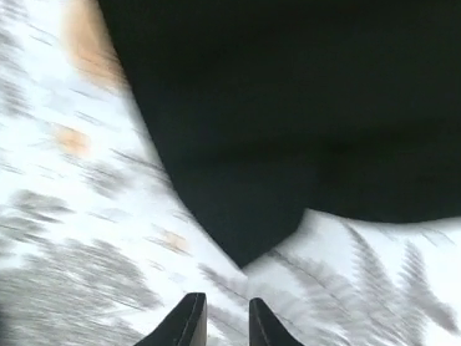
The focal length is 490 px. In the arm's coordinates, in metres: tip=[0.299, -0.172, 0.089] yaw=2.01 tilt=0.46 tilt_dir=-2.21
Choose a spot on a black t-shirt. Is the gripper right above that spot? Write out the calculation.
Black t-shirt: at (364, 93)
Where the gripper would land: (261, 220)
Error right in the picture: about 0.036 m
Error up in the picture: about 0.054 m
Picture right, in the arm's axes = (cos(yaw), sin(yaw)) = (cos(2.01), sin(2.01)) = (-0.425, 0.905)
Picture up, in the arm's axes = (-sin(yaw), cos(yaw)) = (-0.905, -0.425)
Move = error right * picture right + error up * picture up = 0.036 * (-0.425, 0.905) + 0.054 * (-0.905, -0.425) = (-0.064, 0.010) m
New position = tip + move = (0.299, -0.172) + (-0.064, 0.010) = (0.235, -0.162) m
Distance to move = sqrt((-0.064)^2 + 0.010^2) = 0.065 m
Lined up (within 0.02 m)? 0.065 >= 0.02, so no
